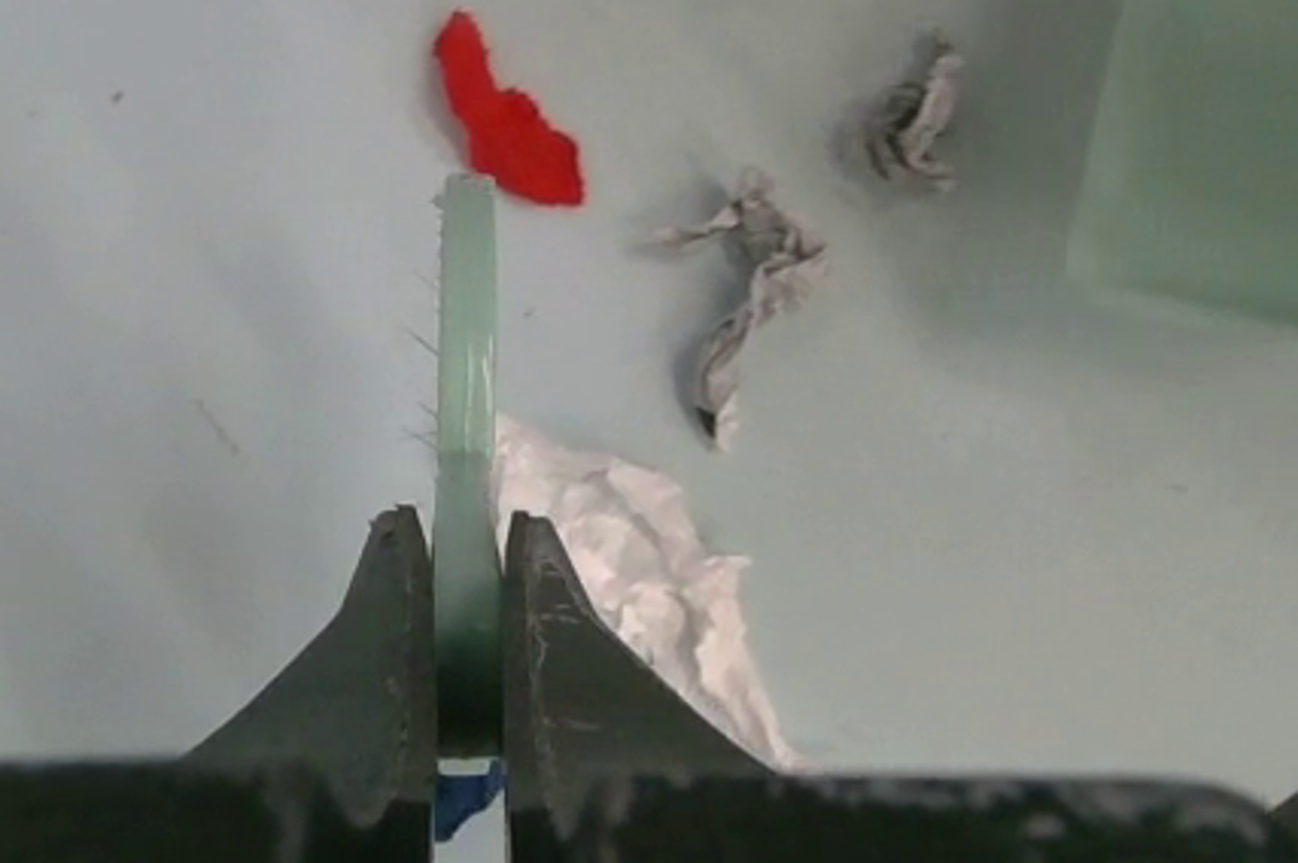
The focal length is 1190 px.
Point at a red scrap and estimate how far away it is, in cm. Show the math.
Pixel: (521, 150)
Endpoints: (436, 47), (564, 206)
Size in the image = sqrt((564 - 436)^2 + (206 - 47)^2) = 204 px
Physical size: about 7.5 cm
Distance from the camera = focal length * physical size / size in the image = 1190 * 7.5 / 204 = 43.8 cm
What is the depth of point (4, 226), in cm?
45.6
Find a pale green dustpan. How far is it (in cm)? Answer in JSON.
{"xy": [1269, 171], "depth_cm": 35.3}
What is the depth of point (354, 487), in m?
0.427
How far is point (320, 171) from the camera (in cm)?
44.1
